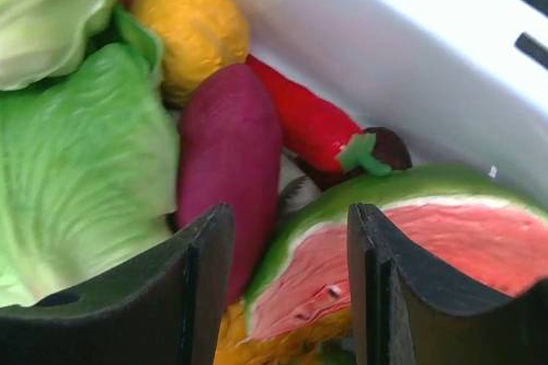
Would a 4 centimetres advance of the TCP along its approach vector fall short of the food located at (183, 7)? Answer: Yes
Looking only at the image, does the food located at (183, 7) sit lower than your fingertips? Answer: No
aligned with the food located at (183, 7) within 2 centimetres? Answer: No
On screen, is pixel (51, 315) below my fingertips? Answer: Yes
